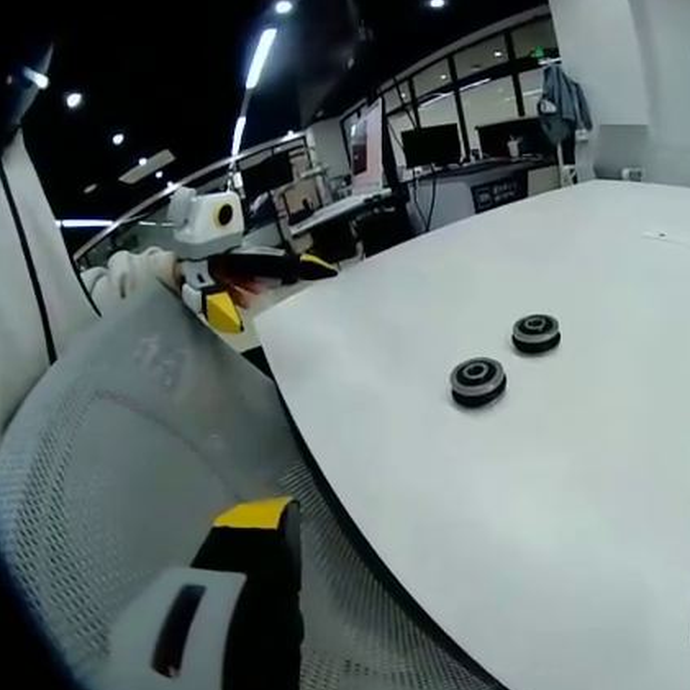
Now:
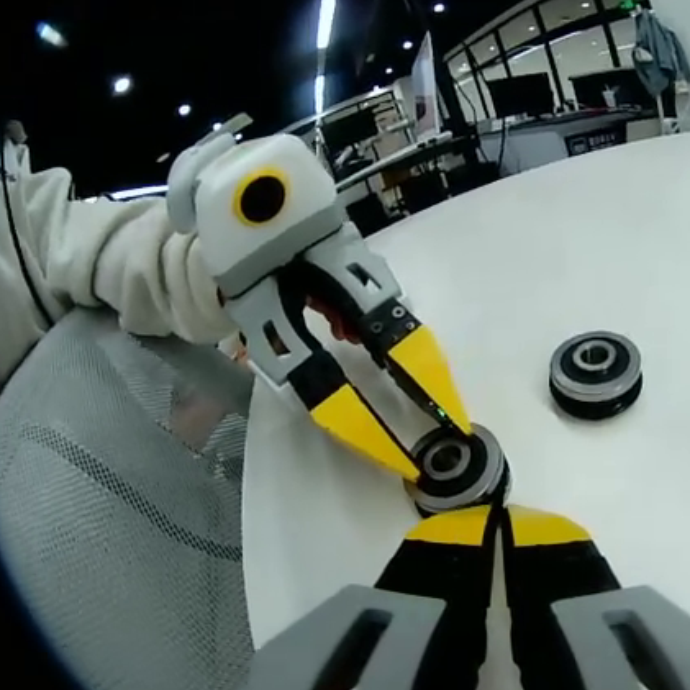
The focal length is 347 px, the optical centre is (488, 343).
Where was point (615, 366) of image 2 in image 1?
[545, 327]
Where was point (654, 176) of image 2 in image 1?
[555, 225]
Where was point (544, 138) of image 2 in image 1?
[453, 188]
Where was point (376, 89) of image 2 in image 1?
[290, 133]
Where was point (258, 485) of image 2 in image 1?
[323, 433]
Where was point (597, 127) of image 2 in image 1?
[501, 176]
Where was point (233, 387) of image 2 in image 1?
[260, 383]
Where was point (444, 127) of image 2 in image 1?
[386, 183]
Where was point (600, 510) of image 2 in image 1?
[553, 386]
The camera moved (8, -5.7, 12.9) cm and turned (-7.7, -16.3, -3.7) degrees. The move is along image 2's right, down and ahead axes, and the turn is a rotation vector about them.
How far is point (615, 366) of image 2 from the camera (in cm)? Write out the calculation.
Same point in image 1: (545, 327)
Lens distortion: small
With the camera's turn undone = (545, 327) rotated by (7.7, 16.3, 3.7) degrees = (659, 283)
Shift in y = 283 − 366 = -83 px
Pixels from centre = 283 − 343 = -60 px
Depth = (focal length × move down − pixels from centre × move ahead) ÷ shift = (347 × (-5.7) − (-60) × 12.9) ÷ (-83) = (-1977.9 − (-774)) ÷ (-83) = -1203.9 ÷ (-83) = 14.5 cm
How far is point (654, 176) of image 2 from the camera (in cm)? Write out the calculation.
Same point in image 1: (555, 225)
Lens distortion: too large to triangulate
Depth ≈ 41.3 cm
